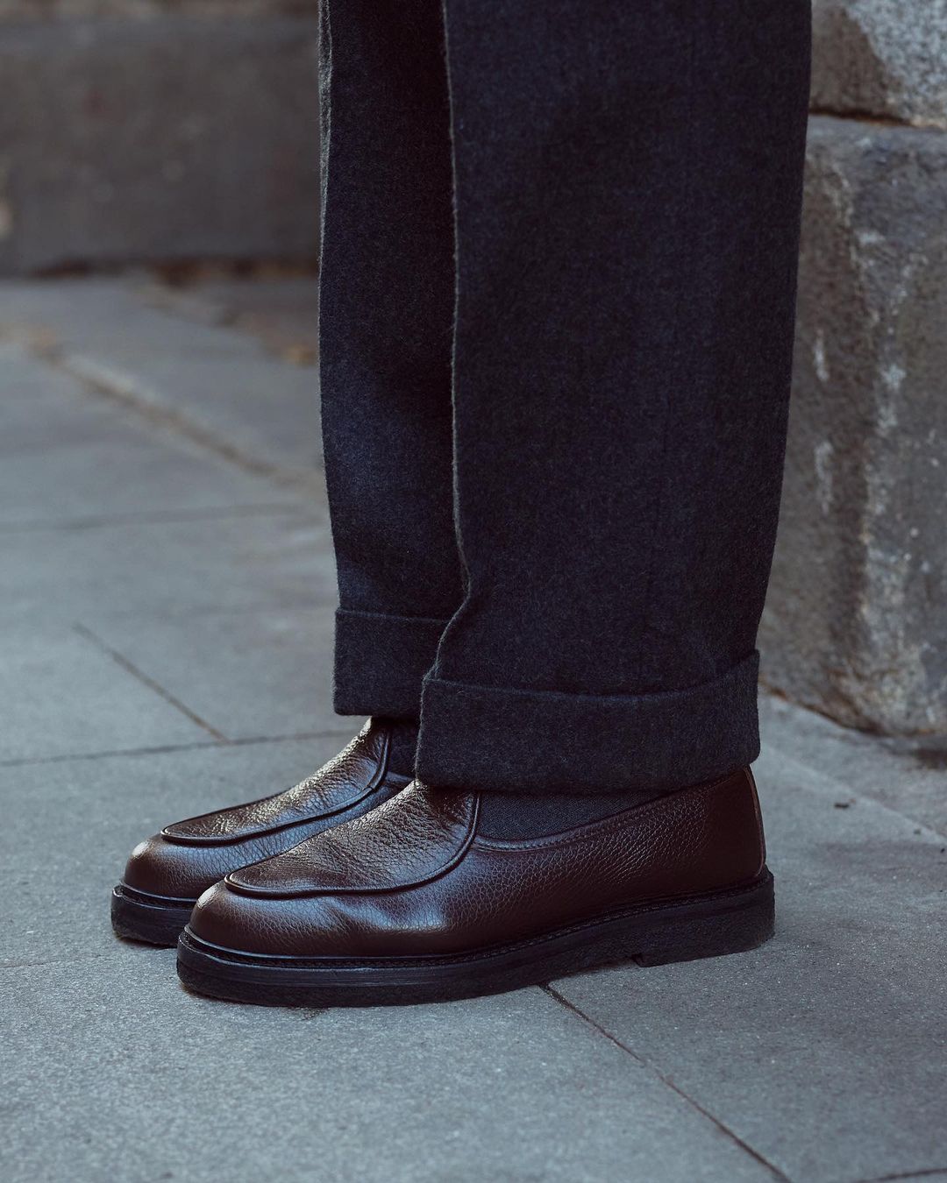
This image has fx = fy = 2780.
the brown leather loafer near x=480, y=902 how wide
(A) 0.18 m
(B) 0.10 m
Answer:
(B)
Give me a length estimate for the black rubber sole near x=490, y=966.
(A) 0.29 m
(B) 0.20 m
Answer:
(A)
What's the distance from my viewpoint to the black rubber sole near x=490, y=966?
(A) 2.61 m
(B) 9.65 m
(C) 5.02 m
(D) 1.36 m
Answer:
(D)
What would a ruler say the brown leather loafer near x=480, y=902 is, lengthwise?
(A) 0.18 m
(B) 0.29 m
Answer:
(B)
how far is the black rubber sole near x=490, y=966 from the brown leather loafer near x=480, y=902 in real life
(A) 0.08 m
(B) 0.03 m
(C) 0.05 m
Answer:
(B)
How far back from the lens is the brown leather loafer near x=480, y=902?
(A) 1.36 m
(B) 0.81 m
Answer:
(A)
